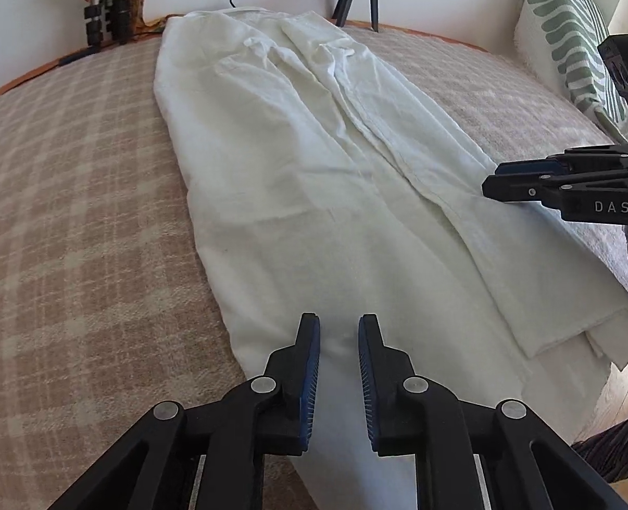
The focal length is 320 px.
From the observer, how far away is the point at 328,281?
13.3 centimetres

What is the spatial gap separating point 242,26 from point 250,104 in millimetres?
167

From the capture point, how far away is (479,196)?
187 millimetres

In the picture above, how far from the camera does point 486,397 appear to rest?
0.358ft

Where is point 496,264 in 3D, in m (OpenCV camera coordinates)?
(0.098, 0.006, 0.153)

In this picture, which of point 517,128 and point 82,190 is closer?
point 82,190

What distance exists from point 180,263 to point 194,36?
301 millimetres

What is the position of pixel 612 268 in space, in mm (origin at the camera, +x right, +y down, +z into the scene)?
(240, 15, 174)

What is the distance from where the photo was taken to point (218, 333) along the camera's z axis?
0.410ft

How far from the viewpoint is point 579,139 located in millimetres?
356

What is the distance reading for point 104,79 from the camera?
0.824 feet

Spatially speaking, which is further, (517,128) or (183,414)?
(517,128)

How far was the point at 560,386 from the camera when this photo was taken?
118mm

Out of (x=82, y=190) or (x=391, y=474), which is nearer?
(x=391, y=474)

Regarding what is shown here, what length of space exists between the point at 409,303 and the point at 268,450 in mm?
88

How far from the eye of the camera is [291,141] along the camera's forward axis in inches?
6.96

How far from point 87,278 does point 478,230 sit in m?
0.21
